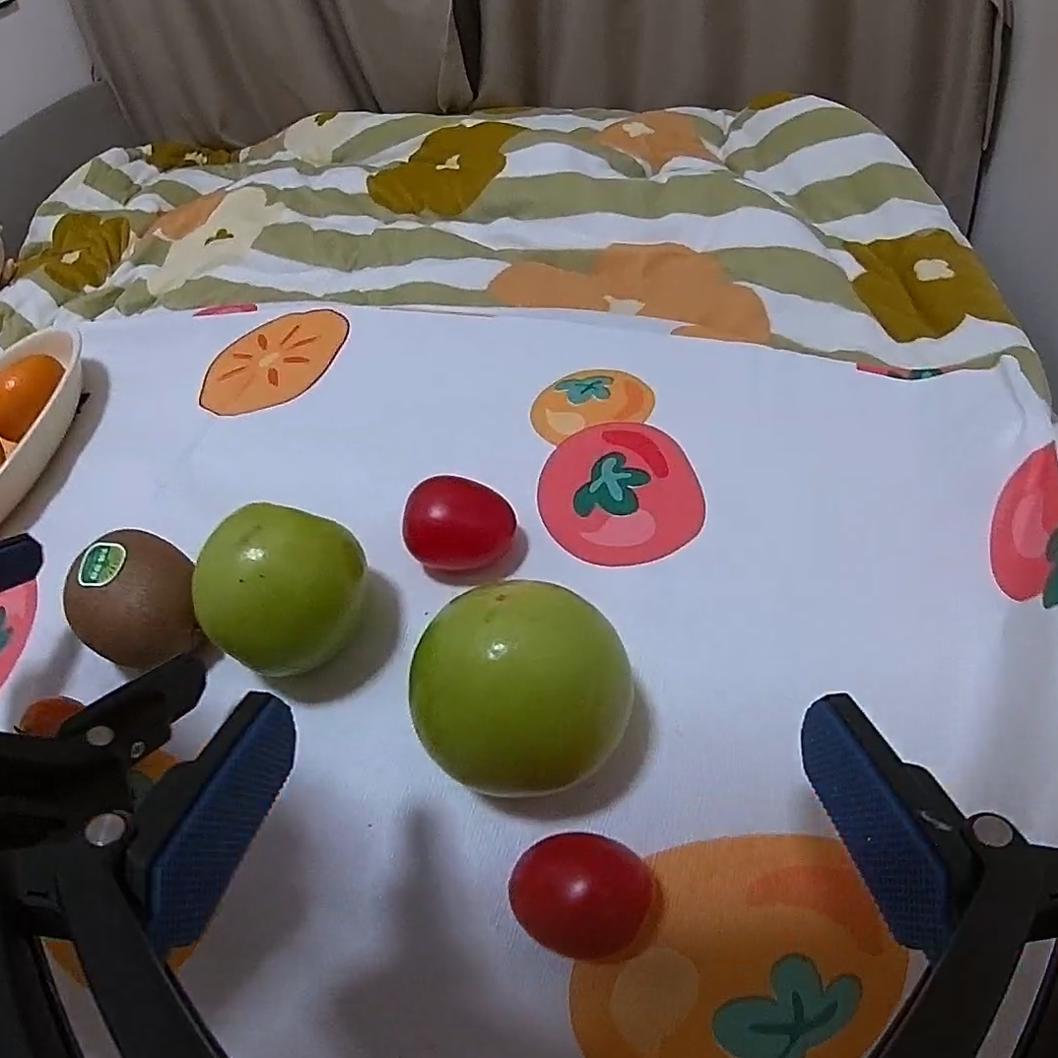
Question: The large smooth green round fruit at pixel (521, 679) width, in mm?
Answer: 51 millimetres

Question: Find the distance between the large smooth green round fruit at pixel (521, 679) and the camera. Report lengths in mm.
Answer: 124 millimetres

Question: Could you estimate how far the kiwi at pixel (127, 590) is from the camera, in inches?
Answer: 6.4 inches

